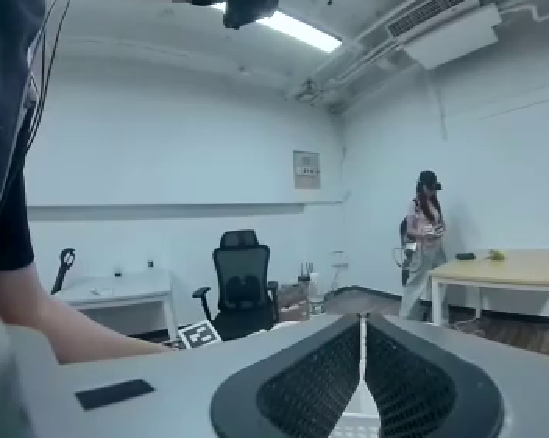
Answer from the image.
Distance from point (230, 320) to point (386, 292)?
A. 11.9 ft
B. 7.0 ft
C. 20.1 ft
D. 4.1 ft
B

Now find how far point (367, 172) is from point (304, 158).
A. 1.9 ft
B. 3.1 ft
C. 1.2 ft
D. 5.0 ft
B

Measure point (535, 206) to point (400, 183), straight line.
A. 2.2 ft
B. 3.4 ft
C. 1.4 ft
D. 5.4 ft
D

